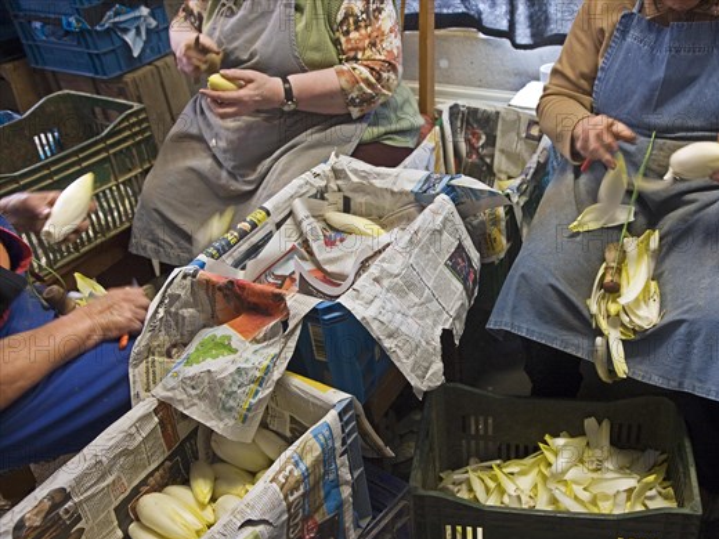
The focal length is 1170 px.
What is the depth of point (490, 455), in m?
2.143
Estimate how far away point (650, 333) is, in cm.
188.9
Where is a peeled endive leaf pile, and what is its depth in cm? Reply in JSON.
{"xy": [568, 476], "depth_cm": 199.2}
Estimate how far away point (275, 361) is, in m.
1.758
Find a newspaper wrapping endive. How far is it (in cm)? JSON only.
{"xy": [349, 270], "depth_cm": 196.0}
